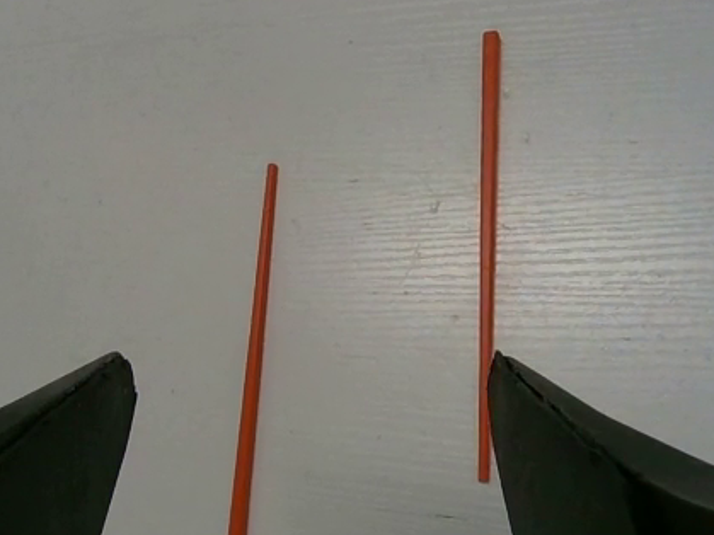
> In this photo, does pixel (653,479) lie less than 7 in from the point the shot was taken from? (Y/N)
Y
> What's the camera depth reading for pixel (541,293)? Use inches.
10.6
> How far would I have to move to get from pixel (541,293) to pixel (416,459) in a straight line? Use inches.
3.3
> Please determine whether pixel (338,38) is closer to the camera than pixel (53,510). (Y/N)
N
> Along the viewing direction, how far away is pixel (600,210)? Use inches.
10.5
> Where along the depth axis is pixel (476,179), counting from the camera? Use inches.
11.3
